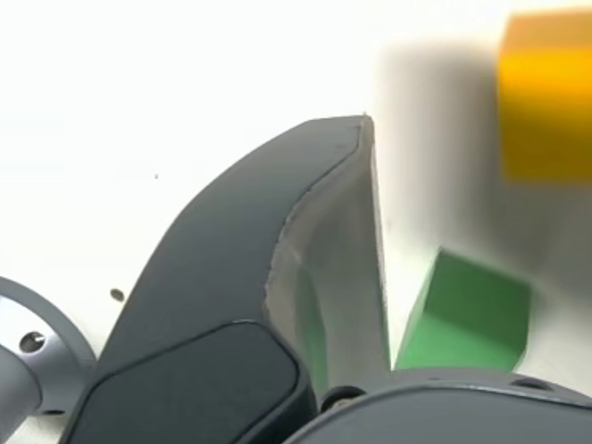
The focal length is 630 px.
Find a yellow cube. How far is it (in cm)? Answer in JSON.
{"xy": [575, 71], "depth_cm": 16.6}
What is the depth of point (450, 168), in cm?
23.5
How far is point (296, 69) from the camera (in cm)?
23.2
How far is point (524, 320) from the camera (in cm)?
23.3
